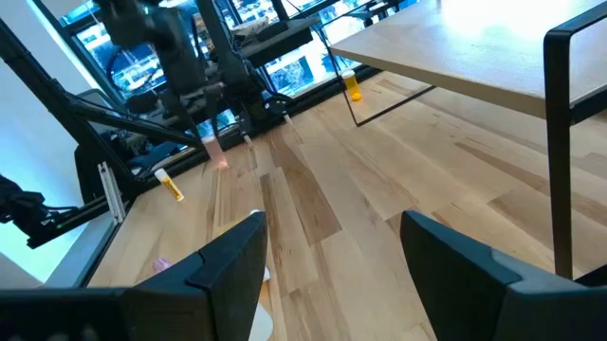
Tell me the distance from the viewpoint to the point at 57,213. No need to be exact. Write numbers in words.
seventy-three centimetres
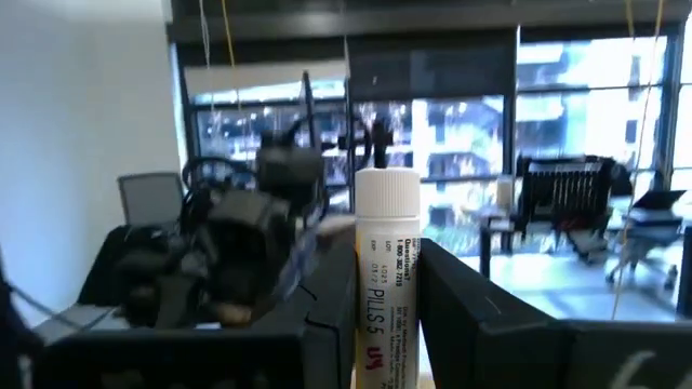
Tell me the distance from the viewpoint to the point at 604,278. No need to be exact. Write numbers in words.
three hundred ten centimetres
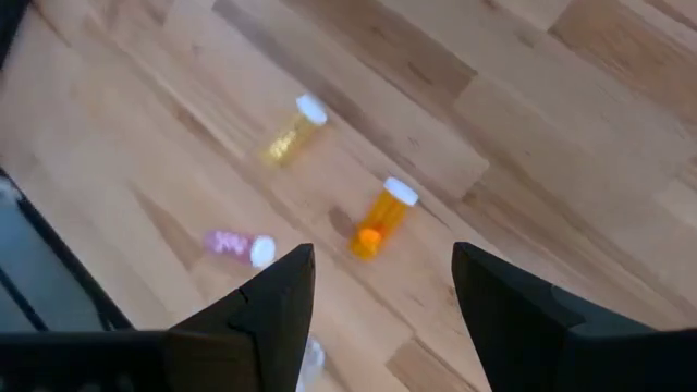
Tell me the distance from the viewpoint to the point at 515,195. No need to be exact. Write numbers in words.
twenty-five centimetres
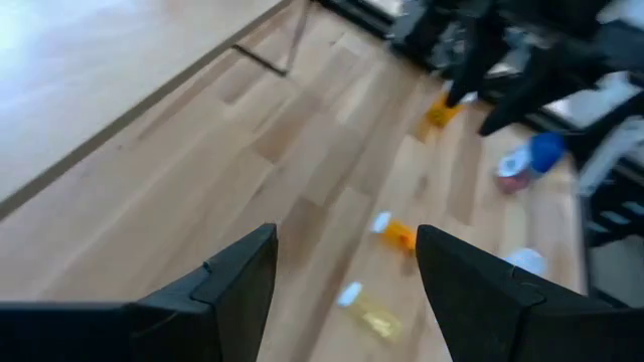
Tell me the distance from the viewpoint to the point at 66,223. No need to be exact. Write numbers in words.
twenty-nine centimetres
